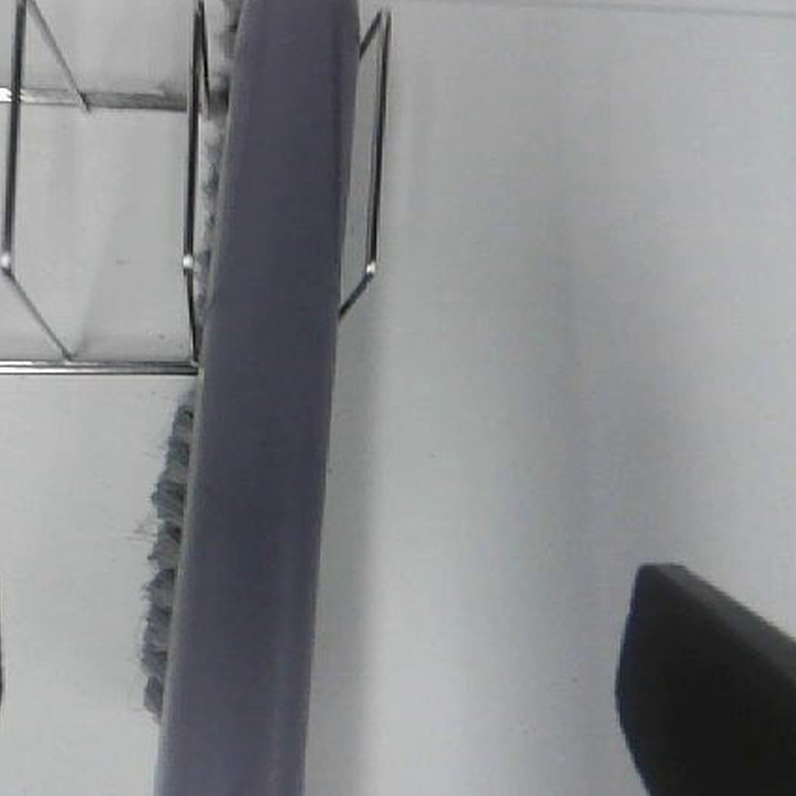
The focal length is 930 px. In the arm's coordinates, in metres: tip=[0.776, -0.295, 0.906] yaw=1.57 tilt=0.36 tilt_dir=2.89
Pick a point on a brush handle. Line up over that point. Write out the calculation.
Brush handle: pixel (233, 722)
Spot straight below the gripper: (270, 534)
Gap right in the image: about -0.008 m
Gap up in the image: about -0.036 m
Image right, in the arm's axes = (cos(yaw), sin(yaw)) = (cos(1.57), sin(1.57)) = (0.001, 1.000)
Image up, in the arm's axes = (-sin(yaw), cos(yaw)) = (-1.000, 0.001)
Move = gap right * image right + gap up * image up = -0.008 * (0.001, 1.000) + (-0.036) * (-1.000, 0.001) = (0.036, -0.008) m
New position = tip + move = (0.776, -0.295) + (0.036, -0.008) = (0.812, -0.303) m
Length of the move = sqrt(0.036^2 + (-0.008)^2) = 0.037 m
Already lined up (within 0.02 m)? 0.037 >= 0.02, so no
